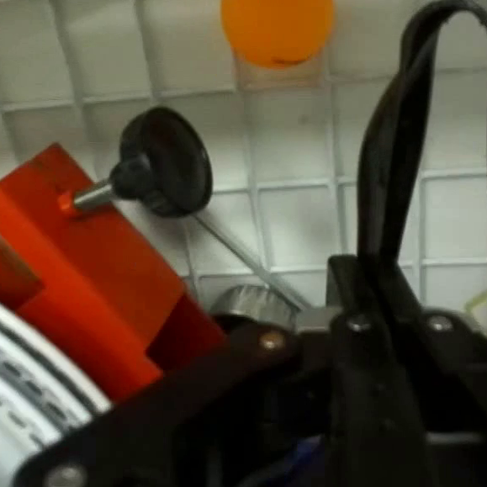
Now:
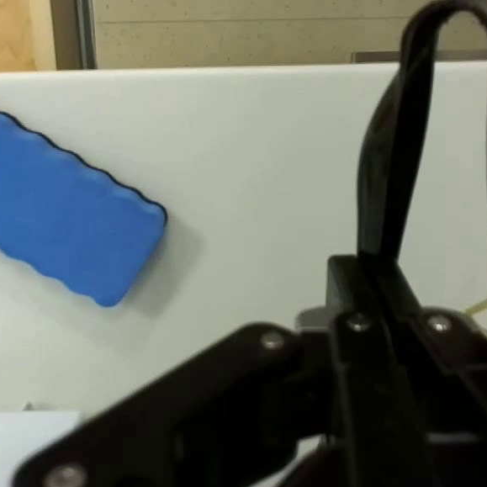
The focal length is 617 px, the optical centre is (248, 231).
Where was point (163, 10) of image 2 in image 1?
out of view
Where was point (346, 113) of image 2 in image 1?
out of view
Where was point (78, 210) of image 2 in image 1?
out of view
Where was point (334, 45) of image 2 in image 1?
out of view
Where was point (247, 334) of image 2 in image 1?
on the gripper
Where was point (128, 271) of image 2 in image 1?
out of view
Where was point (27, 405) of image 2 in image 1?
out of view
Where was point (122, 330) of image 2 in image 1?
out of view
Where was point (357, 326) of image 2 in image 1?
on the gripper
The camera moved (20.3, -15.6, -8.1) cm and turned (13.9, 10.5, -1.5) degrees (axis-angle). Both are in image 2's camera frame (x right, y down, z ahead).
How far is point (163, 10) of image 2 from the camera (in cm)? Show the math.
In image 1: out of view, so can't triangulate
Depth by eye ≈ 107.2 cm
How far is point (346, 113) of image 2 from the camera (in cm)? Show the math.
In image 1: out of view, so can't triangulate
Depth by eye ≈ 28.8 cm
